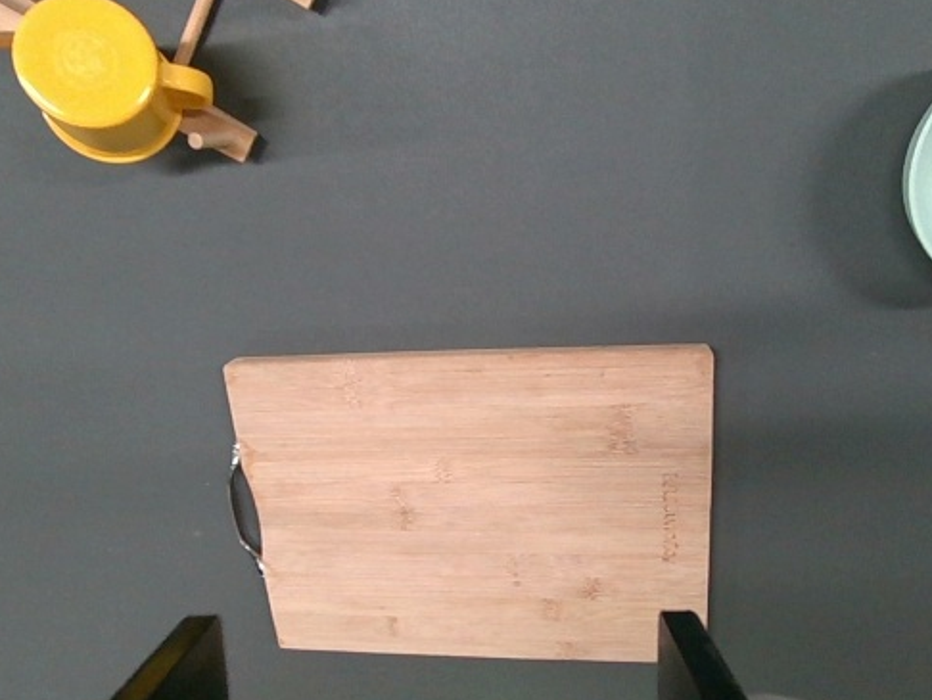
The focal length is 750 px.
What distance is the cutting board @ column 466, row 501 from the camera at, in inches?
Approximately 20.6 inches
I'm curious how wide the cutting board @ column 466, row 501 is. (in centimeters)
Approximately 32.4 centimeters
